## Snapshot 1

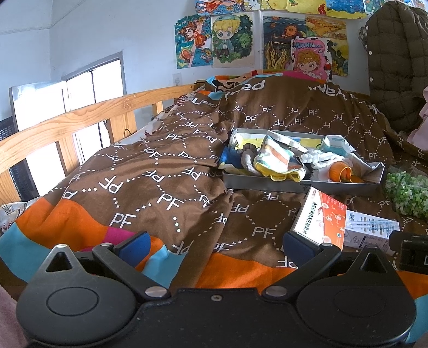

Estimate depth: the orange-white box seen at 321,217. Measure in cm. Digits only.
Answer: 26.7
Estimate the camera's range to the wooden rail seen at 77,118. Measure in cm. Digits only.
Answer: 41.3
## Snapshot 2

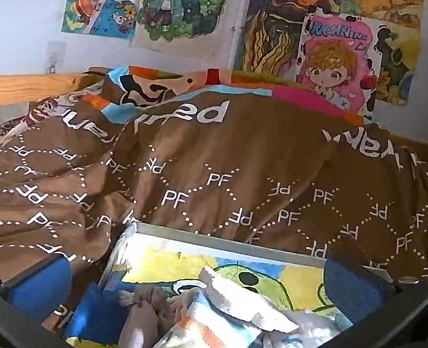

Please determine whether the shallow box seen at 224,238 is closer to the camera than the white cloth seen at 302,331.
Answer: no
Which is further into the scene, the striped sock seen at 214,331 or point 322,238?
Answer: point 322,238
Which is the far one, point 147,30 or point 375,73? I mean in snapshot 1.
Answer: point 147,30
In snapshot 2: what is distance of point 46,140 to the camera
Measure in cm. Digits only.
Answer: 61.2
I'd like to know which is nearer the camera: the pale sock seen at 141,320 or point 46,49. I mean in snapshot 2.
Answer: pale sock seen at 141,320
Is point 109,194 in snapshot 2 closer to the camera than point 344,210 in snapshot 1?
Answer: no
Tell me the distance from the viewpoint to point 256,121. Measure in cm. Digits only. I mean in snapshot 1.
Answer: 65.1
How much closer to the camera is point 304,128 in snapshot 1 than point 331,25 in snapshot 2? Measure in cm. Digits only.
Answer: 41.2
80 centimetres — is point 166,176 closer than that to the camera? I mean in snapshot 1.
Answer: yes
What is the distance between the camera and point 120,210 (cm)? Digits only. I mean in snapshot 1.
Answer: 26.5
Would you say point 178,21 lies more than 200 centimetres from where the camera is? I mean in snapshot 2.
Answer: no
